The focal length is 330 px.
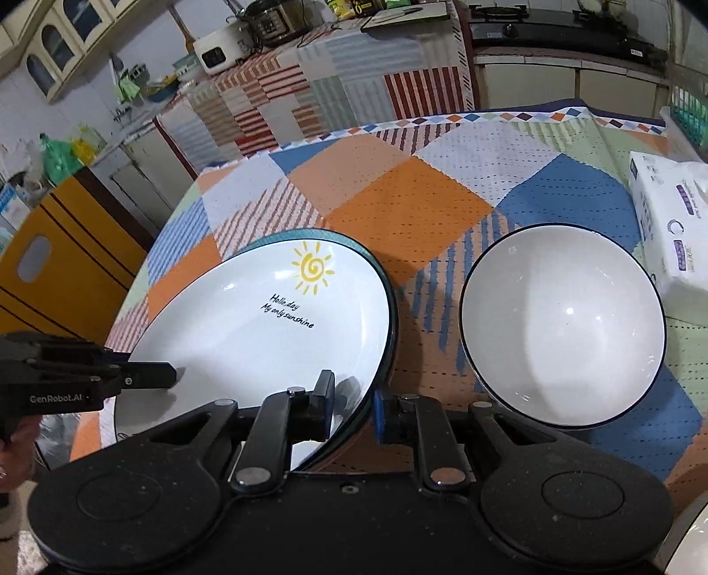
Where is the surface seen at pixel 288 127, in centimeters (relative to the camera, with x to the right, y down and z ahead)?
(-23.9, -71.5, 116.5)

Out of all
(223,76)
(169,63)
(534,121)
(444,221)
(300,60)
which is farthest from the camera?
(169,63)

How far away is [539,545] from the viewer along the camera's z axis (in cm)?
3.5

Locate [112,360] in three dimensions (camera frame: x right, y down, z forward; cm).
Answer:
(-18.7, 4.2, 21.1)

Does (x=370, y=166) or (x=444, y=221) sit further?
(x=370, y=166)

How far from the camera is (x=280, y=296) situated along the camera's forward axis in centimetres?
21.1

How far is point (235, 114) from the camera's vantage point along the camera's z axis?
3.724 ft

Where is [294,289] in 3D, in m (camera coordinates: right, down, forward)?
(-0.034, -0.011, 0.207)

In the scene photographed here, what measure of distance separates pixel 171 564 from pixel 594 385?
0.206 metres

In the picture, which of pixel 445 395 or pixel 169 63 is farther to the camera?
pixel 169 63

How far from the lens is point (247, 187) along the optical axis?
42.5 centimetres

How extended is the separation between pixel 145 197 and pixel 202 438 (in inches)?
86.63

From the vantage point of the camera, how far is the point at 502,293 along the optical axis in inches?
7.04

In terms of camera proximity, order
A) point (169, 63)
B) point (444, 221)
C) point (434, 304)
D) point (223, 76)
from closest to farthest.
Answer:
point (434, 304) < point (444, 221) < point (223, 76) < point (169, 63)

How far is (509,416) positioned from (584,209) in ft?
0.805

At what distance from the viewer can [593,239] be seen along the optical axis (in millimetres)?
152

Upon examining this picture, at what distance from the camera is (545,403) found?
161 millimetres

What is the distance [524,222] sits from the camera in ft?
0.798

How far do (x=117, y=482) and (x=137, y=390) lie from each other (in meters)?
0.186

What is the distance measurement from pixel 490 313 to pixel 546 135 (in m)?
0.265

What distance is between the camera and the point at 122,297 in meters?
0.567

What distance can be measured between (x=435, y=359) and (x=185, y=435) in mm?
174

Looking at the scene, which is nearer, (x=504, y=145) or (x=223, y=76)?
(x=504, y=145)
